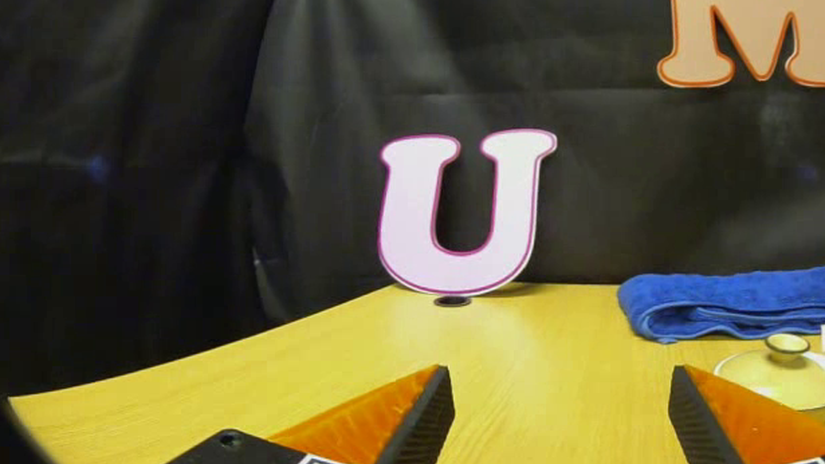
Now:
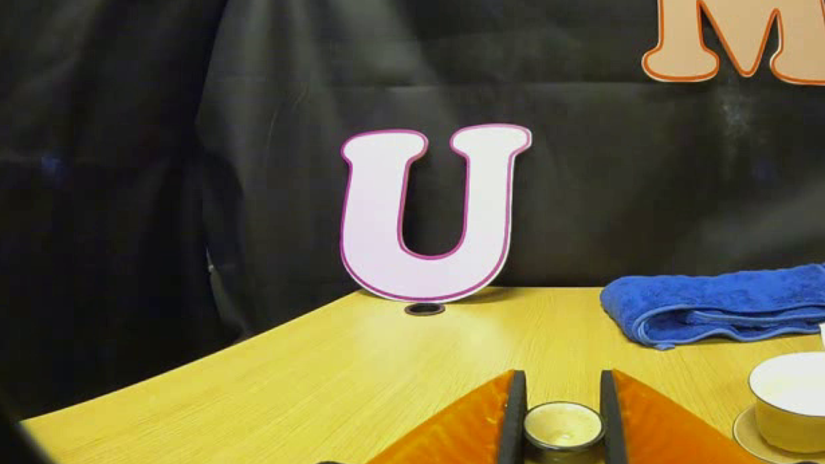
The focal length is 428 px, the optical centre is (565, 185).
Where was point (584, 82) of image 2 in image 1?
[605, 88]
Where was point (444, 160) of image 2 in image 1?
[475, 163]
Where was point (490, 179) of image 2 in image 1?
[517, 181]
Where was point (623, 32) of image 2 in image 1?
[640, 40]
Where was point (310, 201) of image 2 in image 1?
[351, 202]
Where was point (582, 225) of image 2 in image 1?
[606, 225]
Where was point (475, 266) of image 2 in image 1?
[501, 262]
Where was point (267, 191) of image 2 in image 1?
[310, 191]
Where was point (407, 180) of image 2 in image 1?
[440, 182]
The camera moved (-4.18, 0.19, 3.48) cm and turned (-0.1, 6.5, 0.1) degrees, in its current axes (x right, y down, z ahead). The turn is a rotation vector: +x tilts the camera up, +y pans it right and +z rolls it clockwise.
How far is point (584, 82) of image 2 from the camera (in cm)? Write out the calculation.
In image 1: (605, 88)
Lens distortion: too large to triangulate
Estimated depth ≈ 66.4 cm
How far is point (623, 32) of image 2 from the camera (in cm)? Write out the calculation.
In image 1: (640, 40)
Lens distortion: too large to triangulate
Estimated depth ≈ 64.2 cm
